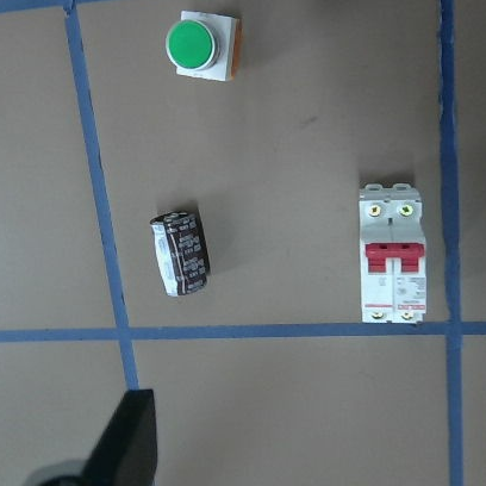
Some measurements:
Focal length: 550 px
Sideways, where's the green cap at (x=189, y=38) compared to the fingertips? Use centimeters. left: 5.8 cm
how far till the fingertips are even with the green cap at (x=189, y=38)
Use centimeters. approximately 14.7 cm
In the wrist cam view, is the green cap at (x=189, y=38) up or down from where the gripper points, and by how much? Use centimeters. up: 13.0 cm
